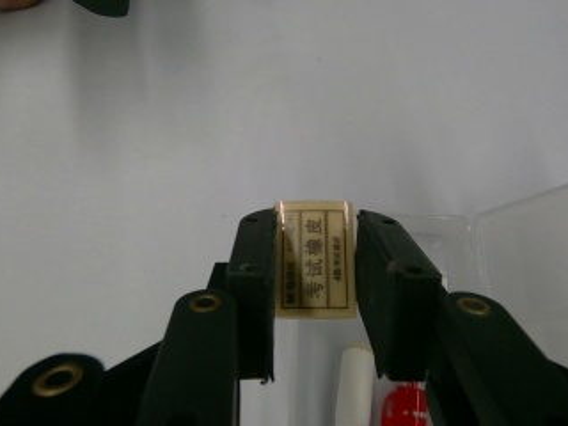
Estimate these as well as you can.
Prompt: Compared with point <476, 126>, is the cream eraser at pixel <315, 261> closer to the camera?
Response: Yes.

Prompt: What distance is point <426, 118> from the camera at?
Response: Around 20.4 cm.

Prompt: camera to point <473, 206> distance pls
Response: 18.6 cm, roughly.

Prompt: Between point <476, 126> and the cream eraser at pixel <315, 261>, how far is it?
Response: Straight line: 15.9 cm.

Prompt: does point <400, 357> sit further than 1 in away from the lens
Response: Yes.

